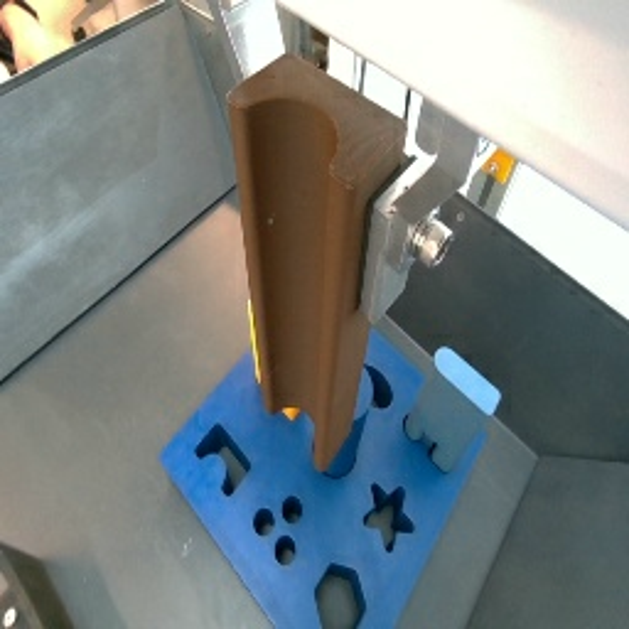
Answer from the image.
point (62, 72) vs point (195, 578) farther:
point (62, 72)
estimated depth of point (128, 23) (metres):
0.513
range offset point (158, 183) behind point (160, 411) (metres):
0.094
